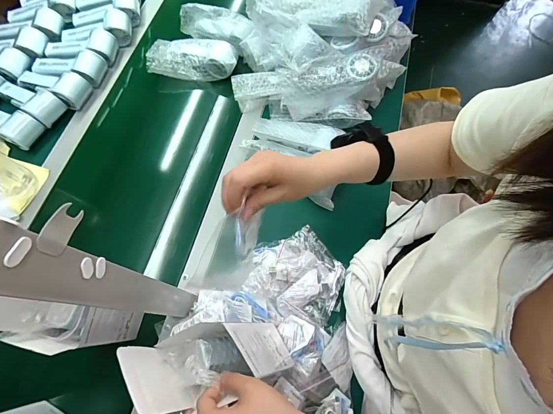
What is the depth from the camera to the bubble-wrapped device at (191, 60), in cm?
70.1
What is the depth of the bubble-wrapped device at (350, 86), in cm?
61.3
